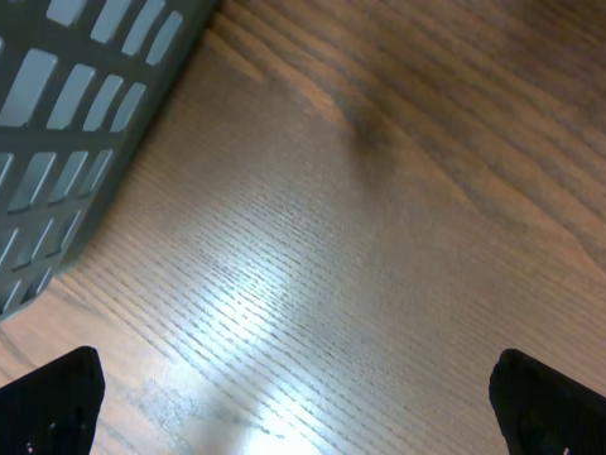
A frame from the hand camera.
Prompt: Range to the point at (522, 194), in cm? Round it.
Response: 22 centimeters

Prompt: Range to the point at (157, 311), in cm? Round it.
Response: 26 centimeters

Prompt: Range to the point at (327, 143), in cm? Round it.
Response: 23 centimeters

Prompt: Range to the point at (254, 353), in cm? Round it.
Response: 25 centimeters

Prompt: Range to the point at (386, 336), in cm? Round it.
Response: 24 centimeters

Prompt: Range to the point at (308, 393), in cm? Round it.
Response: 25 centimeters

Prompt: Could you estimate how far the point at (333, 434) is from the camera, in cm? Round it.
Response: 25 centimeters

